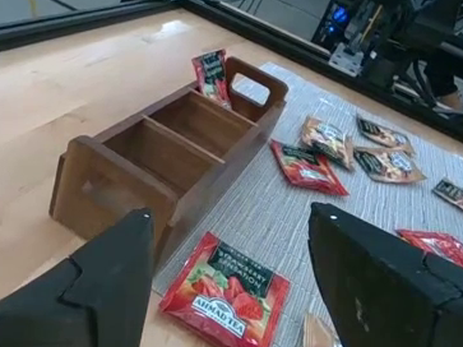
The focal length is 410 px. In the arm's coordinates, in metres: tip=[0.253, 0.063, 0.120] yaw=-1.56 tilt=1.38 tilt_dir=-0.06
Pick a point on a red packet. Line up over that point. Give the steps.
Red packet: at (223, 290)
Where the gripper would land: below the picture
Error right in the picture ≈ 0.054 m
Error up in the picture ≈ 0.083 m
Picture right, in the arm's axes = (cos(yaw), sin(yaw)) = (cos(-1.56), sin(-1.56)) = (0.011, -1.000)
Picture up, in the arm's axes = (-sin(yaw), cos(yaw)) = (1.000, 0.011)
Move = error right * picture right + error up * picture up = 0.054 * (0.011, -1.000) + 0.083 * (1.000, 0.011) = (0.084, -0.053) m
Goal = tip + move = (0.253, 0.063) + (0.084, -0.053) = (0.337, 0.010) m
Distance to move = sqrt(0.084^2 + (-0.053)^2) = 0.099 m
Lined up already (within 0.02 m)? 0.099 >= 0.02, so no
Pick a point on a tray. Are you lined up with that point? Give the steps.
Tray: at (160, 152)
Where the gripper would land: below the picture
Error right in the picture ≈ -0.001 m
Error up in the picture ≈ 0.170 m
Picture right, in the arm's axes = (cos(yaw), sin(yaw)) = (cos(-1.56), sin(-1.56)) = (0.011, -1.000)
Picture up, in the arm's axes = (-sin(yaw), cos(yaw)) = (1.000, 0.011)
Move = error right * picture right + error up * picture up = -0.001 * (0.011, -1.000) + 0.170 * (1.000, 0.011) = (0.170, 0.003) m
Goal = tip + move = (0.253, 0.063) + (0.170, 0.003) = (0.423, 0.066) m
Distance to move = sqrt(0.170^2 + 0.003^2) = 0.170 m
Lined up (within 0.02 m)? 0.170 >= 0.02, so no
